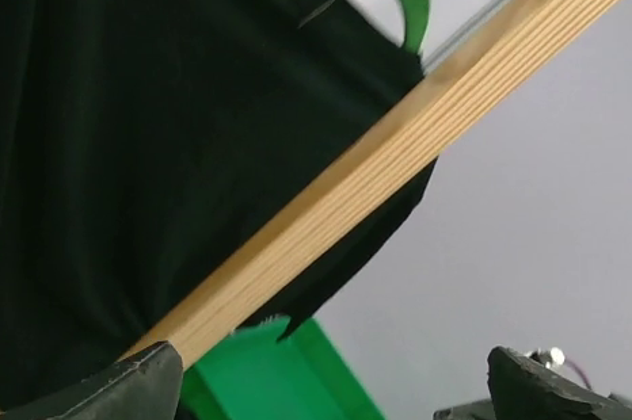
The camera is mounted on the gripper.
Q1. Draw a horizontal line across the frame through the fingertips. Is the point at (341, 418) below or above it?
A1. The point at (341, 418) appears below the fingertips in the frame.

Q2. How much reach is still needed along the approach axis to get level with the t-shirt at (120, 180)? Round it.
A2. 22 cm forward.

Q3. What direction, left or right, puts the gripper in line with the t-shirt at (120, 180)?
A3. Confirmed: left.

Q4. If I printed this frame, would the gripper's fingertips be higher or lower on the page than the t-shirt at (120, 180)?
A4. The gripper's fingertips are lower in the frame.

